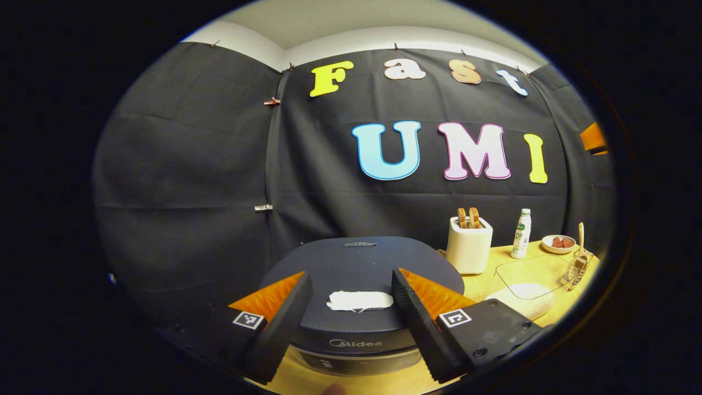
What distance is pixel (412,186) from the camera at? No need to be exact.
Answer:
Pixel (412,186) sits about 0.75 m away.
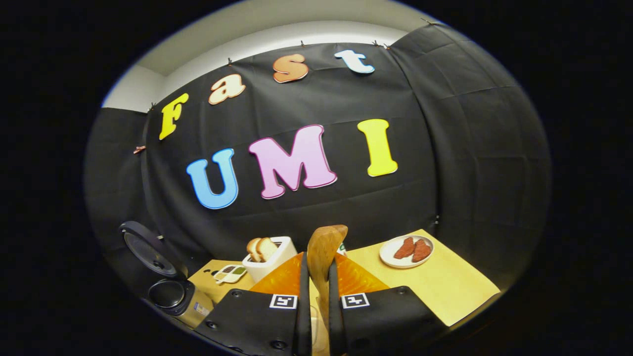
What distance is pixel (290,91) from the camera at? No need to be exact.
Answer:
Pixel (290,91) sits about 0.68 m away.
